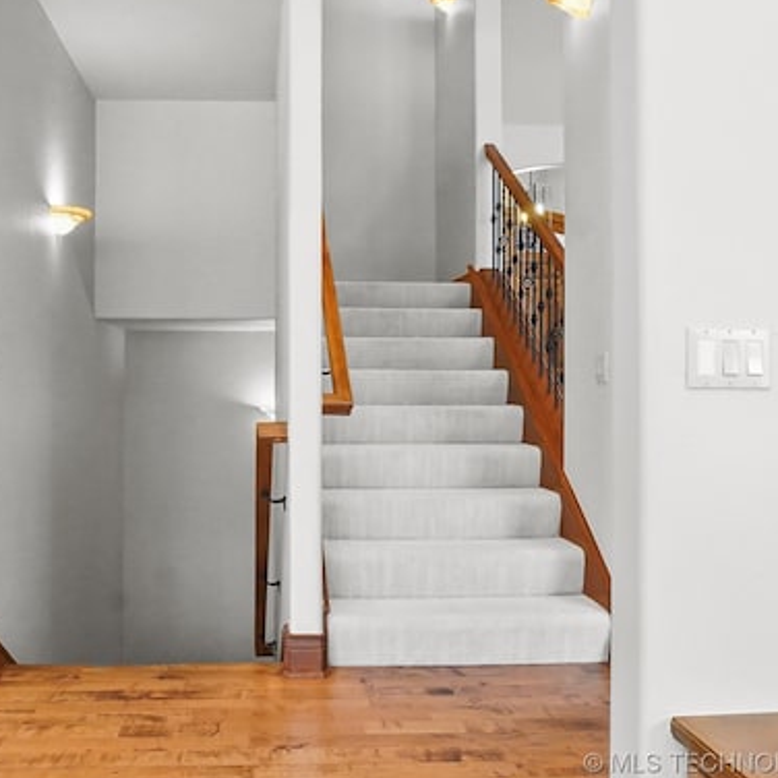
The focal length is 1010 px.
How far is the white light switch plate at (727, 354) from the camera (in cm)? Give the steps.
Edges: (686, 358), (770, 358)
Real span: about 14.7 cm
Span in the image = 770 - 686 = 84 px
Distance = focal length * real span / span in the image = 1010 * 14.7 / 84 = 176.8 cm
